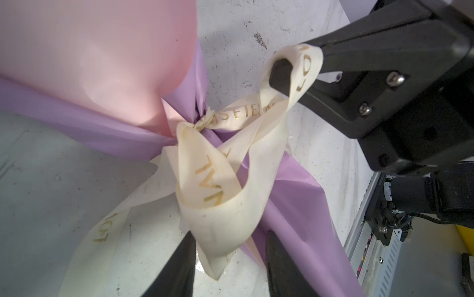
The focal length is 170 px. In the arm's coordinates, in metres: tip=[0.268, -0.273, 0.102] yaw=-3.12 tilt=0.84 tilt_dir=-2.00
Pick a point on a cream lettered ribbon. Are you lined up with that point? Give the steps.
Cream lettered ribbon: at (218, 192)
Going straight down, the gripper lands at: (193, 223)
Gap right in the picture ≈ -0.018 m (measured in the arm's xy plane; from this camera angle, the point appears right of the landing spot)
Gap up in the picture ≈ 0.024 m
Picture right, in the arm's axes = (cos(yaw), sin(yaw)) = (cos(-3.12), sin(-3.12)) = (-1.000, -0.022)
Picture up, in the arm's axes = (-sin(yaw), cos(yaw)) = (0.022, -1.000)
Move = gap right * picture right + gap up * picture up = -0.018 * (-1.000, -0.022) + 0.024 * (0.022, -1.000) = (0.019, -0.024) m
Goal = tip + move = (0.268, -0.273) + (0.019, -0.024) = (0.287, -0.297) m
Distance to move = sqrt(0.019^2 + (-0.024)^2) = 0.031 m
Lined up (within 0.02 m)? 0.031 >= 0.02, so no
